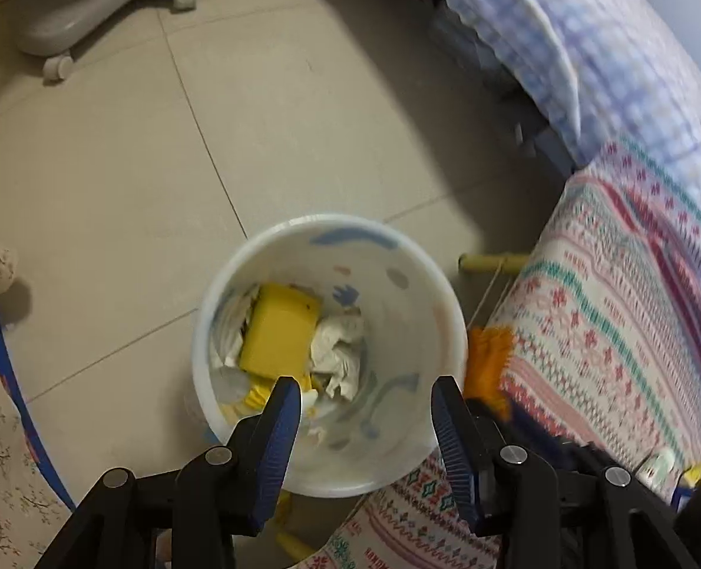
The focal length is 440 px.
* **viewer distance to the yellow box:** 0.338 meters
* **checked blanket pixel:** <585, 44>
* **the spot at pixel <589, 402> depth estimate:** 0.262 meters
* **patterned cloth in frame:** true
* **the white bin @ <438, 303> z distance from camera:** 0.260 meters
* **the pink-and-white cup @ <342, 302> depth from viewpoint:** not in frame
